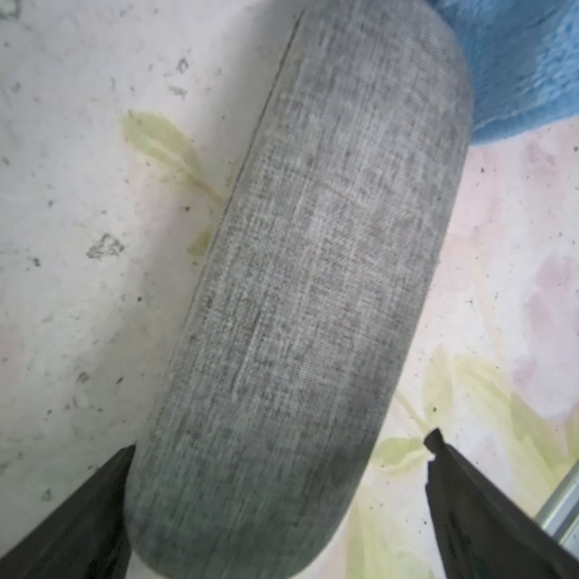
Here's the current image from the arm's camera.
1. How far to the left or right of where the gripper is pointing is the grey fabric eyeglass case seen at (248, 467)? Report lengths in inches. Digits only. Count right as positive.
-0.3
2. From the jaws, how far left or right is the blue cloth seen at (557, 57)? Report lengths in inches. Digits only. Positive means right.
3.0
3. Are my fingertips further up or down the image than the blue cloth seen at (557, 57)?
down
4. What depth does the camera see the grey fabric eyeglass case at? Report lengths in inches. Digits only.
2.9
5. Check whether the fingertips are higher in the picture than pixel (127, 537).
yes
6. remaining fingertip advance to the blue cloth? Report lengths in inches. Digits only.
1.8
